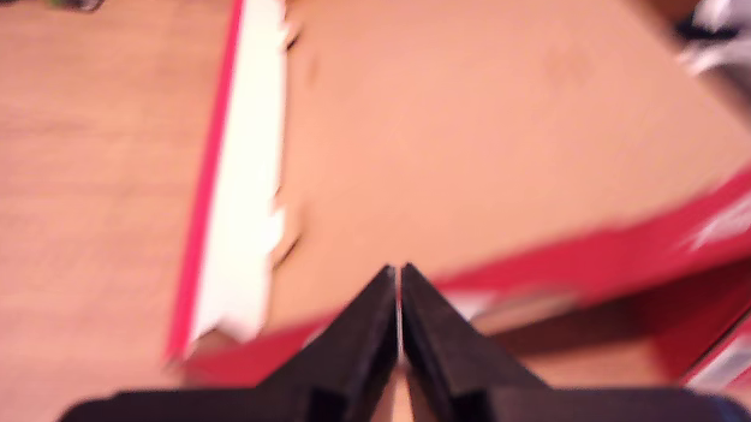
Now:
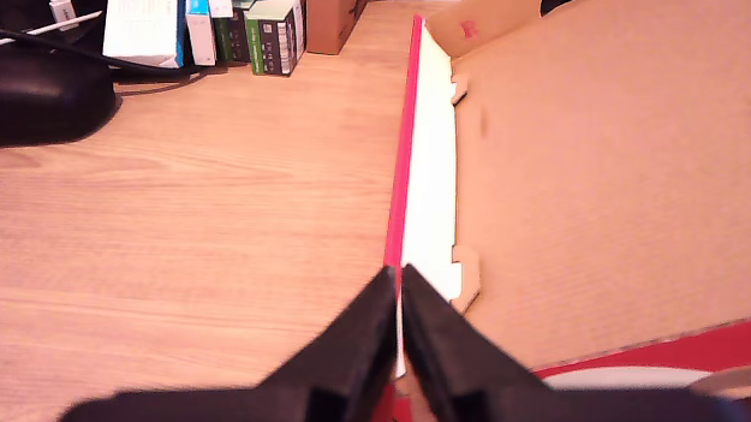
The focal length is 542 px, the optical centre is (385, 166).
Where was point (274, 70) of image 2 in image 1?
[72, 4]
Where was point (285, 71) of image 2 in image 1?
[87, 7]
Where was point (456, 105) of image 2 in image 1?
[287, 49]
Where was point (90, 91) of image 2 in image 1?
out of view
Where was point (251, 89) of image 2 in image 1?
[45, 26]
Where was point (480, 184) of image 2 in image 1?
[306, 132]
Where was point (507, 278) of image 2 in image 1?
[328, 224]
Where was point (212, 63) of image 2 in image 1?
out of view
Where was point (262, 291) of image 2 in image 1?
[51, 254]
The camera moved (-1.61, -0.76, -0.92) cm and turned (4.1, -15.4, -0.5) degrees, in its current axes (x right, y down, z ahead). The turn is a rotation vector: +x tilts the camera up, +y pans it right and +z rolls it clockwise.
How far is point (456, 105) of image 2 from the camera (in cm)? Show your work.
In image 1: (287, 49)
Lens distortion: small
Corrected for the turn = (287, 49) rotated by (-4.1, 15.4, 0.5) degrees = (435, 90)
Disparity in x = 435 - 456 = -21 px
Pixels from centre = 435 - 385 = 50 px
Depth = (focal length * move right - pixels from centre * move ahead) / disparity = (542 * (-1.61) - 50 * (-0.92)) / (-21) = (-872.62 - (-46)) / (-21) = -826.62 / (-21) = 39.4 cm
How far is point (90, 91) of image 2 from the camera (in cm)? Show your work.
In image 1: out of view, so can't triangulate
Estimated depth ≈ 38.3 cm
